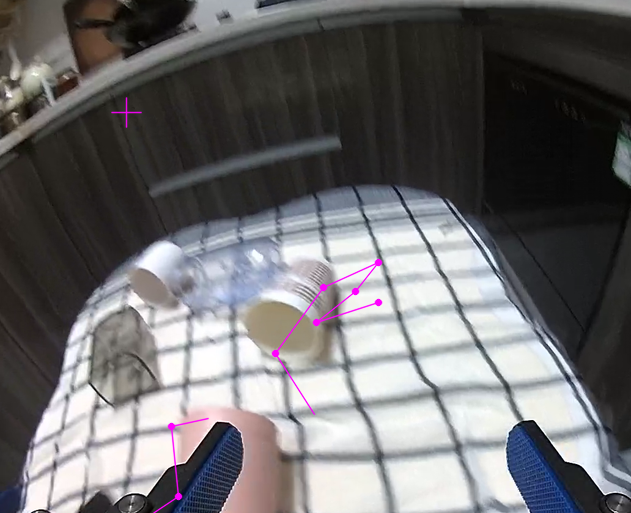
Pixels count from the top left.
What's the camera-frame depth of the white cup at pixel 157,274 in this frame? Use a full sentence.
The white cup at pixel 157,274 appears at a camera distance of 0.430 metres.
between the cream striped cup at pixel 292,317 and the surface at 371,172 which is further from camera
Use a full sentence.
In terms of distance to the camera, between the cream striped cup at pixel 292,317 and the surface at 371,172 the larger belongs to the surface at 371,172.
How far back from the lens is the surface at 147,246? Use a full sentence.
From where the picture was taken, the surface at 147,246 is about 1.197 metres away.
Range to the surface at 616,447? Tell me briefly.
The depth of the surface at 616,447 is 0.193 metres.
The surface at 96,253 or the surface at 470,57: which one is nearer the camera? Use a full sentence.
Between the surface at 470,57 and the surface at 96,253, the nearer to the camera turns out to be the surface at 470,57.
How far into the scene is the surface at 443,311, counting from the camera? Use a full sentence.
The z-distance from the camera to the surface at 443,311 is 0.349 metres.
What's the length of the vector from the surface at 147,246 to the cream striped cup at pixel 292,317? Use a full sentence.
Going straight from the surface at 147,246 to the cream striped cup at pixel 292,317 covers 1.045 metres.
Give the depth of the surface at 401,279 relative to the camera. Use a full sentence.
From the viewpoint of this photo, the surface at 401,279 is 0.401 metres away.
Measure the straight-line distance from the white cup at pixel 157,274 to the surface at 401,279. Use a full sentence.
As the crow flies, the white cup at pixel 157,274 to the surface at 401,279 is 0.286 metres.
